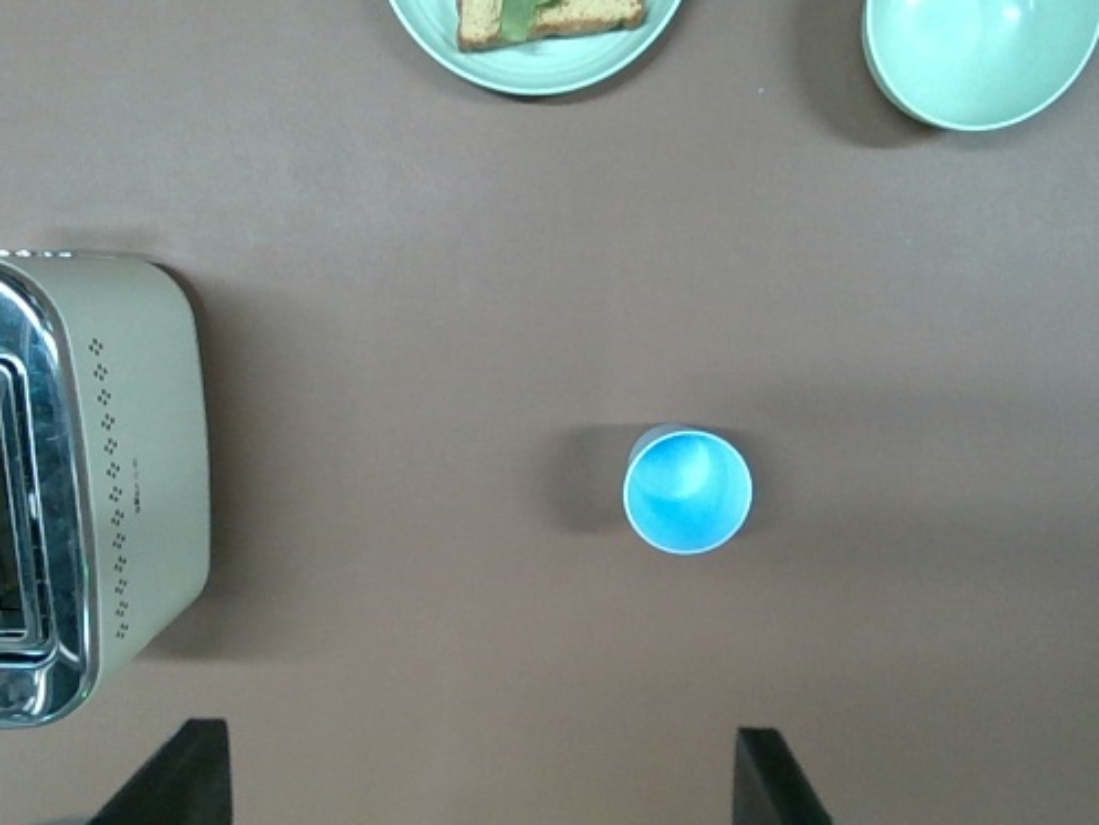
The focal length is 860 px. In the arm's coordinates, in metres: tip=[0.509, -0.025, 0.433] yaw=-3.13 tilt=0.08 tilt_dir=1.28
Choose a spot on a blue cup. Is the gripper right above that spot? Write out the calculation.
Blue cup: pixel (686, 483)
Going straight down, the gripper lands at: (538, 433)
Error right in the image ≈ 0.102 m
Error up in the image ≈ -0.035 m
Image right, in the arm's axes = (cos(yaw), sin(yaw)) = (cos(-3.13), sin(-3.13)) = (-1.000, -0.012)
Image up, in the arm's axes = (-sin(yaw), cos(yaw)) = (0.012, -1.000)
Move = error right · image right + error up · image up = 0.102 · (-1.000, -0.012) + (-0.035) · (0.012, -1.000) = (-0.102, 0.034) m
Goal = tip + move = (0.509, -0.025) + (-0.102, 0.034) = (0.407, 0.009) m
Length of the move = √((-0.102)² + 0.034²) = 0.108 m
Lined up (within 0.02 m)? 0.108 ≥ 0.02, so no
